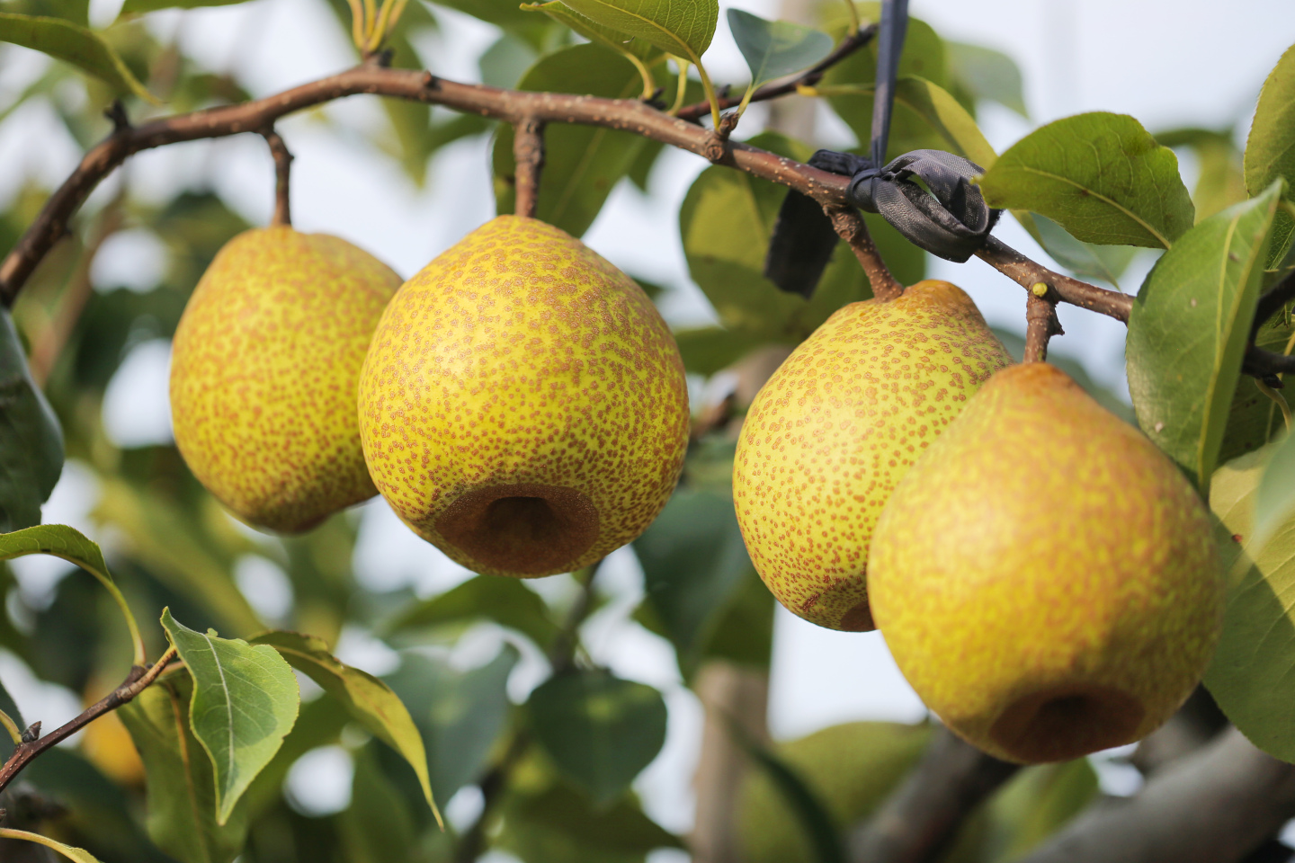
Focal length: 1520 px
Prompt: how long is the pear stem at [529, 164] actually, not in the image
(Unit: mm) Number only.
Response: 28

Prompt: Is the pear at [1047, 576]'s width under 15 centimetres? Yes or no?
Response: yes

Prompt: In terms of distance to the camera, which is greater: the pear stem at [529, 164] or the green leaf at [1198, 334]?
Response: pear stem

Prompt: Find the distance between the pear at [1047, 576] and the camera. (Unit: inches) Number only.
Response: 11.6

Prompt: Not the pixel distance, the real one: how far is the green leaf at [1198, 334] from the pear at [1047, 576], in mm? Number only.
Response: 60

